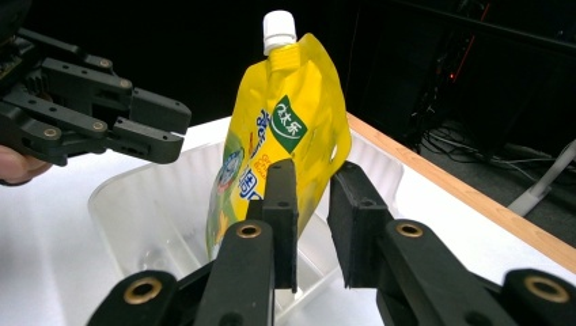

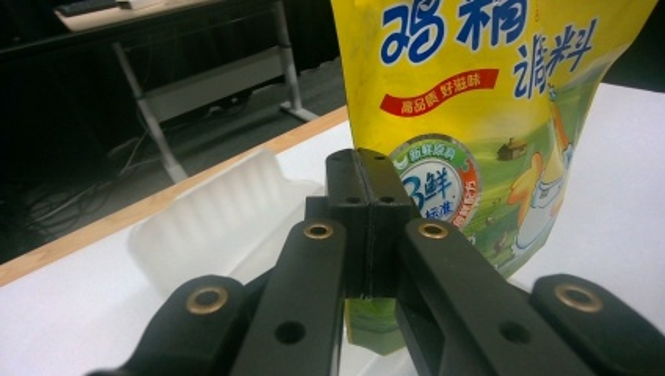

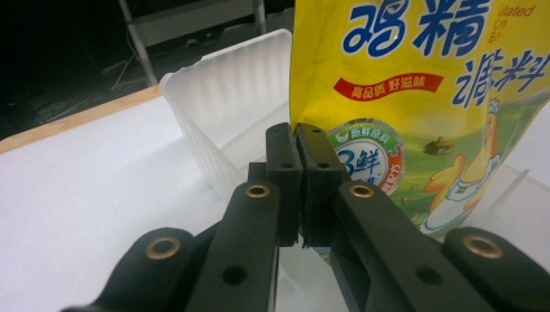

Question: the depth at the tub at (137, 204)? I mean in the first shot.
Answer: Somewhere near 25.1cm.

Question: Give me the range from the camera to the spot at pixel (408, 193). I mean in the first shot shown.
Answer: Depth: 38.0cm.

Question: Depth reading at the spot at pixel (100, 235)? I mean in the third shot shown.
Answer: Depth: 21.4cm.

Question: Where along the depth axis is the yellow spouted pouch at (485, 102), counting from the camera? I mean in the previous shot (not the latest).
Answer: I'd say 10.7cm.

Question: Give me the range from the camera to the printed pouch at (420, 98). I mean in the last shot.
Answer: Estimated at 11.0cm.

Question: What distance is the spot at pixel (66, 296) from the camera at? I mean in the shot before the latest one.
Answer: I'd estimate 29.7cm.

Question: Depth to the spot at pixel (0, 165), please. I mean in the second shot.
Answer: Somewhere near 151.0cm.

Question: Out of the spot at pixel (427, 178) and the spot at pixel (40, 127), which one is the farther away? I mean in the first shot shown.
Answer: That's the spot at pixel (427, 178).

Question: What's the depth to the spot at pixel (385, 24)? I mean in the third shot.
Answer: Its depth is about 10.0cm.

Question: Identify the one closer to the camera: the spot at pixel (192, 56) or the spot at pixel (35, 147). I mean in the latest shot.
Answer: Closer: the spot at pixel (35, 147)

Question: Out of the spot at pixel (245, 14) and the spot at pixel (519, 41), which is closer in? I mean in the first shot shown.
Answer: Should be the spot at pixel (519, 41).

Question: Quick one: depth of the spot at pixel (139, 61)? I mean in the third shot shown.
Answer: Its depth is about 163.2cm.

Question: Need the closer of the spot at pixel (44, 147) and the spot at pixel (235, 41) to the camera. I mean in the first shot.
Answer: The spot at pixel (44, 147), it seems.

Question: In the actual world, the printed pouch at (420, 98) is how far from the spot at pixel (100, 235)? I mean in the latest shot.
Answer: Straight line: 23.3cm.

